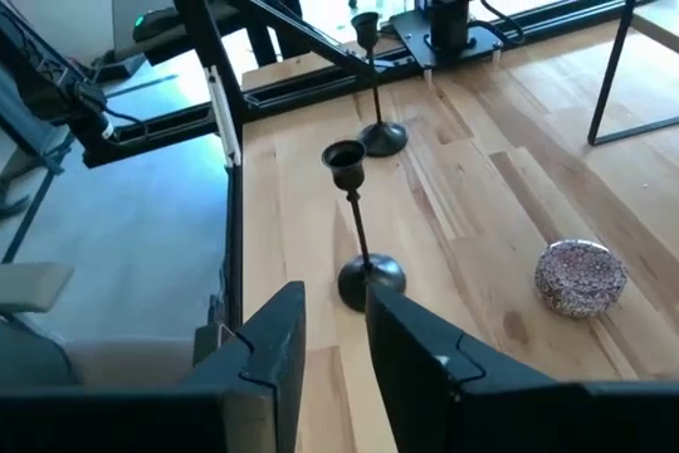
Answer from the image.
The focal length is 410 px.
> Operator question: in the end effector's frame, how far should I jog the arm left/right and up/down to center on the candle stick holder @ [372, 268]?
5.7 cm right; 12.4 cm down.
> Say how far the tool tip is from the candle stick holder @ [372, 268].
29.7 cm.
